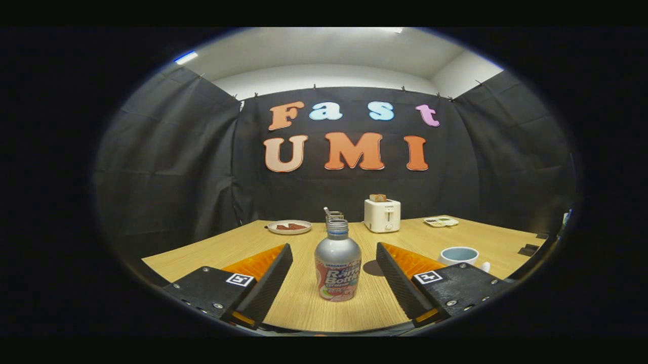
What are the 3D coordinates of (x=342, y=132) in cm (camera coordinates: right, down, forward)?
(8.1, -33.5, 80.9)

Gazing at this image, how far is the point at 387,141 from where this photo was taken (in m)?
0.786

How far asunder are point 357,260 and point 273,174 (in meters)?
0.743

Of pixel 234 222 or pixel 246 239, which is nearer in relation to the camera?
pixel 246 239

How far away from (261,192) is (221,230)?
34.7 cm

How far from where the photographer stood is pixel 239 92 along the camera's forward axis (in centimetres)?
108.0

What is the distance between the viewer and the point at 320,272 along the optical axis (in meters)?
0.204

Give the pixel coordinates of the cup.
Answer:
(458, 256)

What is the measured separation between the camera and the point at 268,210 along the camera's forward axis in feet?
2.761

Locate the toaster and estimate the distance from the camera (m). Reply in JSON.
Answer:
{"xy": [382, 215], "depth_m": 0.575}

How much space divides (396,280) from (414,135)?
90.3 cm

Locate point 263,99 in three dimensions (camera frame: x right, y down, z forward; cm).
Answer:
(-40.9, -65.9, 86.2)

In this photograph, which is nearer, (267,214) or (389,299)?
(389,299)

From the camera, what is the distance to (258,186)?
0.849 m

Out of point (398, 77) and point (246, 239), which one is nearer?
point (246, 239)

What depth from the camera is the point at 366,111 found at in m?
0.802

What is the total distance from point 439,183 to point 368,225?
50.4cm

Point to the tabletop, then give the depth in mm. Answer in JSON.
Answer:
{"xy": [304, 303], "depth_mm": 199}

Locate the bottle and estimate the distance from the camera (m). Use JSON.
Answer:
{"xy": [337, 267], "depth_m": 0.193}

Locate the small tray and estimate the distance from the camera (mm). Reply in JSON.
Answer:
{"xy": [440, 221], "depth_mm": 612}

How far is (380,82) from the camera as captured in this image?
1.046m

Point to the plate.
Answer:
(289, 227)

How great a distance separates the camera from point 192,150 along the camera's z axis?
59.1 cm
